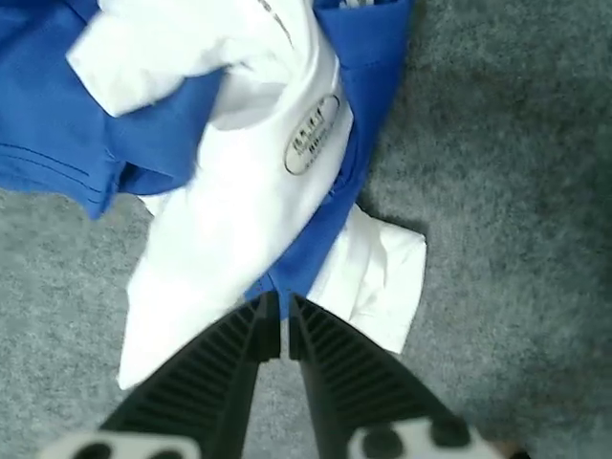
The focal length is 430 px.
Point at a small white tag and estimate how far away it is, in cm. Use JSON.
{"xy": [307, 142], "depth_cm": 15.9}
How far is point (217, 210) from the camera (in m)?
0.168
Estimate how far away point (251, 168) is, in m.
0.156
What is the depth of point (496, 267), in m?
0.231
